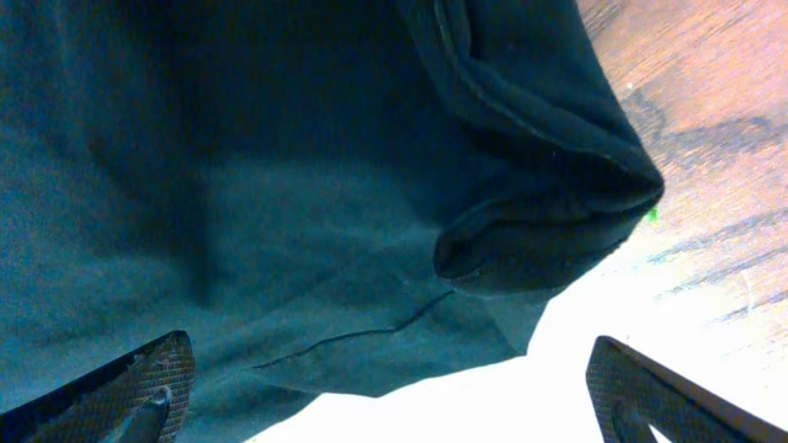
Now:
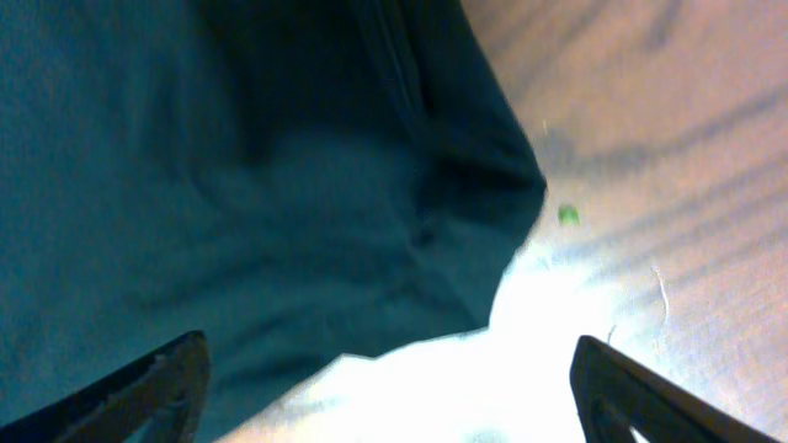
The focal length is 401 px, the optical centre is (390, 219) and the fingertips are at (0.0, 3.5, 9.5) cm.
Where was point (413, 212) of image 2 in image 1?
[440, 214]
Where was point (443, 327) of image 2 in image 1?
[470, 358]
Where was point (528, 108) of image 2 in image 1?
[609, 56]
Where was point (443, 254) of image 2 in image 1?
[481, 265]
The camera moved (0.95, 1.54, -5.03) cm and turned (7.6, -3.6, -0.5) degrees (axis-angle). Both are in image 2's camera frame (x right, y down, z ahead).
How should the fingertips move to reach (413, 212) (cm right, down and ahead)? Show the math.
In image 1: (440, 214)
Lens distortion: small
Corrected for the turn = (440, 214) rotated by (-7.6, 3.6, 0.5) degrees = (466, 268)
Disparity in y = 268 − 212 = 56 px
Pixels from centre = 268 − 219 = 49 px
Depth = (focal length × move down − pixels from centre × move ahead) / disparity = (401 × 1.54 − 49 × (-5.03)) / 56 = (617.54 − (-246.47)) / 56 = 864.01 / 56 = 15.4 cm
Right of the camera = (x − centre x) × depth / focal length = (413 − 390) × 15.4 / 401 = 0.9 cm
Down from the camera = (y − centre y) × depth / focal length = (212 − 219) × 15.4 / 401 = -0.3 cm
Offset = (right, down, depth) − fingertips = (0.9, -0.3, 15.4) − (0.0, 3.5, 9.5) = (0.9, -3.8, 5.9) cm
Between the fingers? no
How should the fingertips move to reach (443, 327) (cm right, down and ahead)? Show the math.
In image 1: (470, 358)
Lens distortion: small
Corrected for the turn = (470, 358) rotated by (-7.6, 3.6, 0.5) degrees = (501, 424)
Disparity in y = 424 − 327 = 97 px
Pixels from centre = 424 − 219 = 205 px
Depth = (focal length × move down − pixels from centre × move ahead) / disparity = (401 × 1.54 − 205 × (-5.03)) / 97 = (617.54 − (-1031.15)) / 97 = 1648.69 / 97 = 17.0 cm
Right of the camera = (x − centre x) × depth / focal length = (443 − 390) × 17.0 / 401 = 2.2 cm
Down from the camera = (y − centre y) × depth / focal length = (327 − 219) × 17.0 / 401 = 4.6 cm
Offset = (right, down, depth) − fingertips = (2.2, 4.6, 17.0) − (0.0, 3.5, 9.5) = (2.2, 1.1, 7.5) cm
Between the fingers? no
